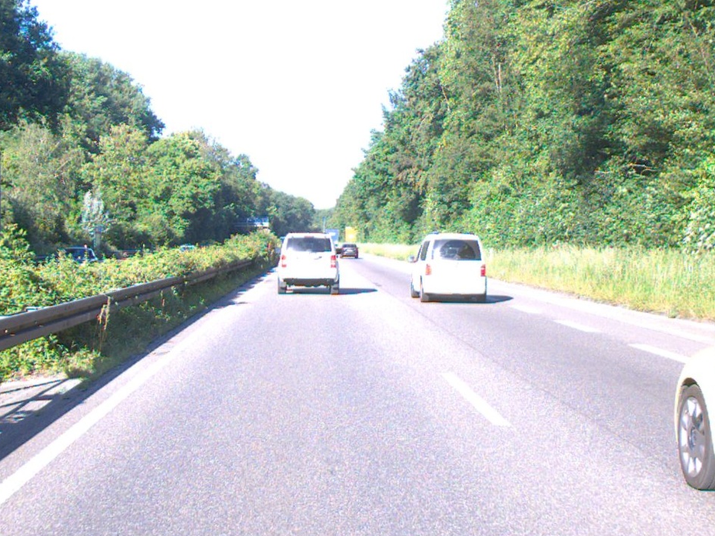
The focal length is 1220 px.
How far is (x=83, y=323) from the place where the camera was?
1575 cm

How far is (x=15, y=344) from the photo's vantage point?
39.0ft

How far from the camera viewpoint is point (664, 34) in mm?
42883

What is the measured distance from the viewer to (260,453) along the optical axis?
29.0 feet

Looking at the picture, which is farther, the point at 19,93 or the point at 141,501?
the point at 19,93

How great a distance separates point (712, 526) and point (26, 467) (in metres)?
4.38

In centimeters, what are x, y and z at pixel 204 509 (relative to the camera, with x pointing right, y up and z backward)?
(-89, -134, -715)

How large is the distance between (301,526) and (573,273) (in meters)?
34.8

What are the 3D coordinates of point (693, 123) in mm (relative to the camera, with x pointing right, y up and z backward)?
(9590, 3937, -35048)

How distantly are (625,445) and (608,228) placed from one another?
3935 cm

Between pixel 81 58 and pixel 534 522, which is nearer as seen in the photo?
pixel 534 522

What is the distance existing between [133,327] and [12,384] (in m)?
4.89

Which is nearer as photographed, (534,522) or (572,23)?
(534,522)

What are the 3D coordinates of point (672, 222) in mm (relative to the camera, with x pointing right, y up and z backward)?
(9676, 1325, -37697)

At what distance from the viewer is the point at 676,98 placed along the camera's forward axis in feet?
117

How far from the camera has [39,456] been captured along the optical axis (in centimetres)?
862

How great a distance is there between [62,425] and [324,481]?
317 centimetres

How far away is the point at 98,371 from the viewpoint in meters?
14.1

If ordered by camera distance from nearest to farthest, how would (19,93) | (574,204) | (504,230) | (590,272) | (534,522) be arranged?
1. (534,522)
2. (590,272)
3. (574,204)
4. (19,93)
5. (504,230)

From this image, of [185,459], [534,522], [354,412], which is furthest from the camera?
[354,412]

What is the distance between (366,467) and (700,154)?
29766 mm

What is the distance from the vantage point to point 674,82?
3666 cm

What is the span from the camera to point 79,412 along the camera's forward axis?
1092 cm
